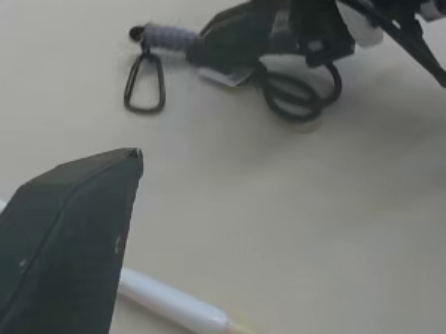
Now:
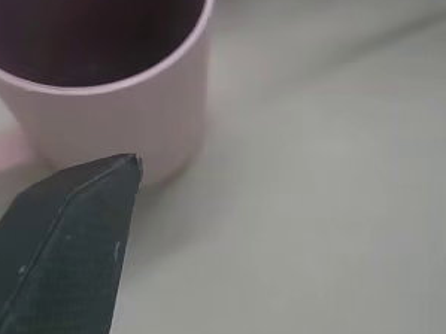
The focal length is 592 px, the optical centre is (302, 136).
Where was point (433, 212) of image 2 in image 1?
out of view
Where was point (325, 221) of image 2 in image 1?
out of view
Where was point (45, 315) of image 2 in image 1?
on the gripper
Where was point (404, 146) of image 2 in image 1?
out of view
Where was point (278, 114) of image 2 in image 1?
out of view
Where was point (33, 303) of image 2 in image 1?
on the gripper
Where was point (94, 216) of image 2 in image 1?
on the gripper
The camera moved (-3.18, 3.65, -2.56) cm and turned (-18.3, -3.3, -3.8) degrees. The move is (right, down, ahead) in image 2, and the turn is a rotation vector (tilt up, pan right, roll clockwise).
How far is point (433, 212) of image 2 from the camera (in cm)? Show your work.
In image 1: out of view, so can't triangulate
Estimated depth ≈ 26.0 cm
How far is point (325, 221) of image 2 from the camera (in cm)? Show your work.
In image 1: out of view, so can't triangulate
Estimated depth ≈ 25.3 cm
